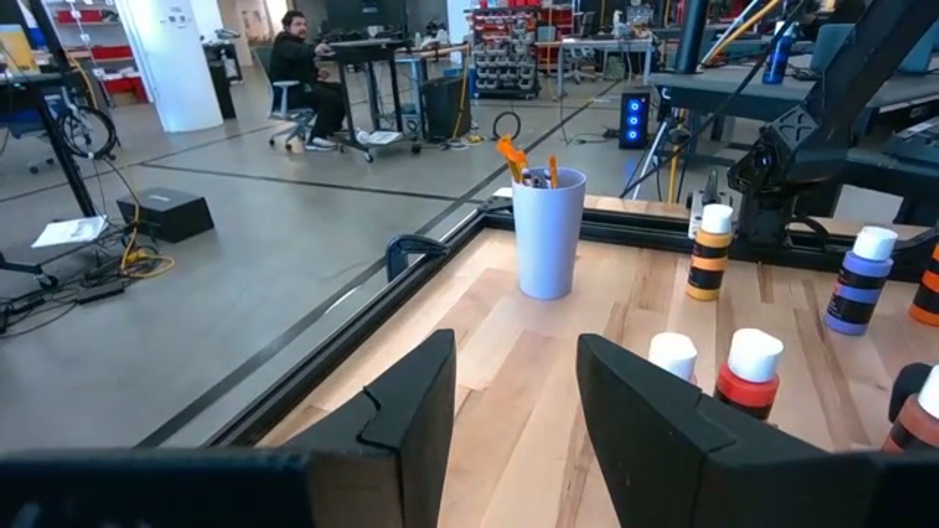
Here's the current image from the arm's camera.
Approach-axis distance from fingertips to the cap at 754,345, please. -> 15.4 centimetres
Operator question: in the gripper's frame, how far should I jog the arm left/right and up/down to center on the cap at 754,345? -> 15.7 centimetres right and 8.4 centimetres down
